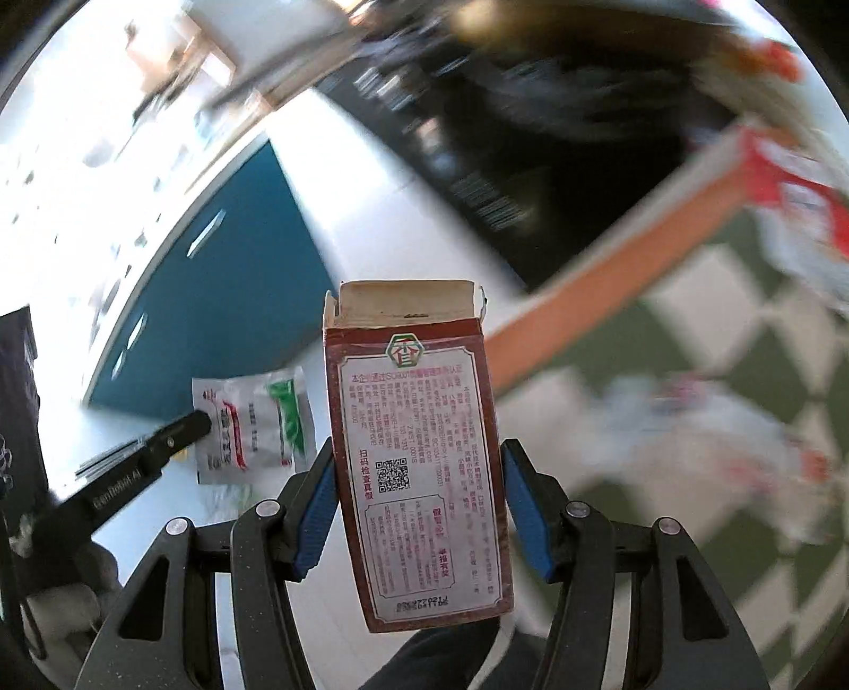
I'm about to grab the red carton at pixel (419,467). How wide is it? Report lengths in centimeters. about 5.3 centimeters
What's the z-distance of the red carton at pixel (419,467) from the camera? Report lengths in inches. about 3.9 inches
